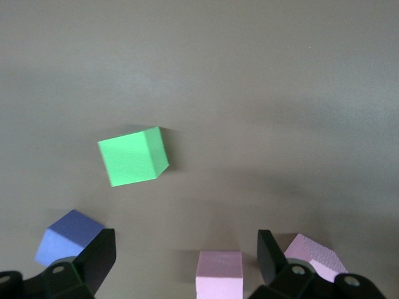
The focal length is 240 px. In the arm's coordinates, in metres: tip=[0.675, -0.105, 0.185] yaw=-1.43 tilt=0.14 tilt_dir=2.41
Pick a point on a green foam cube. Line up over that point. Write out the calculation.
Green foam cube: pixel (133, 156)
Where the gripper would land: (208, 171)
Offset right in the image ≈ -0.085 m
Offset up in the image ≈ 0.034 m
Image right, in the arm's axes = (cos(yaw), sin(yaw)) = (cos(-1.43), sin(-1.43)) = (0.140, -0.990)
Image up, in the arm's axes = (-sin(yaw), cos(yaw)) = (0.990, 0.140)
Move = offset right × image right + offset up × image up = -0.085 × (0.140, -0.990) + 0.034 × (0.990, 0.140) = (0.022, 0.089) m
Goal = tip + move = (0.675, -0.105) + (0.022, 0.089) = (0.697, -0.016) m
Length of the move = √(0.022² + 0.089²) = 0.092 m
Lined up to begin with (within 0.02 m)? 0.092 ≥ 0.02, so no
